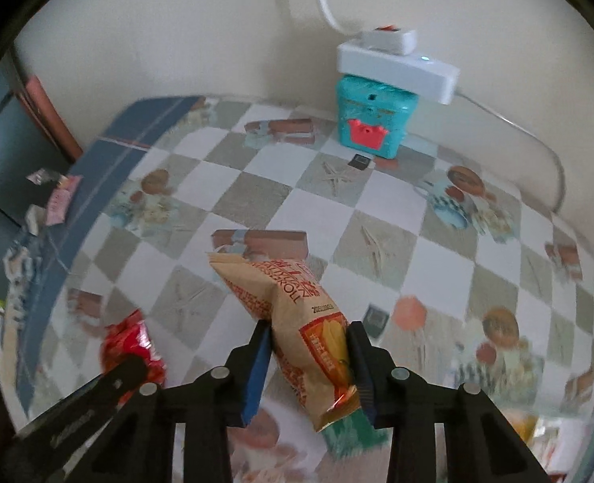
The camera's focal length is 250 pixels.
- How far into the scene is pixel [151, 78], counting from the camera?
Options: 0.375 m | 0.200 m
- 0.375 m
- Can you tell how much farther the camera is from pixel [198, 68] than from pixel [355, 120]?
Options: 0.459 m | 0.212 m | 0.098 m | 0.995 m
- 0.098 m
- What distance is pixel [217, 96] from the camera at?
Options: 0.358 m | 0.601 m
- 0.358 m
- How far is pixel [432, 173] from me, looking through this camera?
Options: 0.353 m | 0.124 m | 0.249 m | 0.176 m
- 0.249 m
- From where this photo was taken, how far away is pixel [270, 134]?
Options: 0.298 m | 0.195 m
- 0.298 m
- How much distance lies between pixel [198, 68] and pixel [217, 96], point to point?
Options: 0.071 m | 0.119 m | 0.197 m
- 0.071 m
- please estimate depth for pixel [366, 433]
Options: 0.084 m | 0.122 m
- 0.122 m
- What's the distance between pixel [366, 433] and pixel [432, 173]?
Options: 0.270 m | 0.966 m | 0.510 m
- 0.270 m
